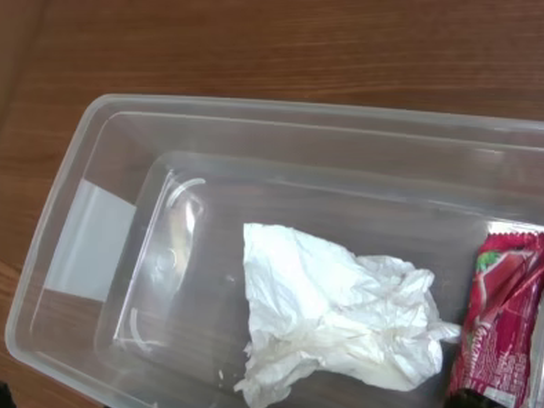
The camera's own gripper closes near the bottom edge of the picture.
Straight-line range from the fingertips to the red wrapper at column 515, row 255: twenty-three centimetres.
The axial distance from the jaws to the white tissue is fifteen centimetres.
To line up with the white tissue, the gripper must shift right.
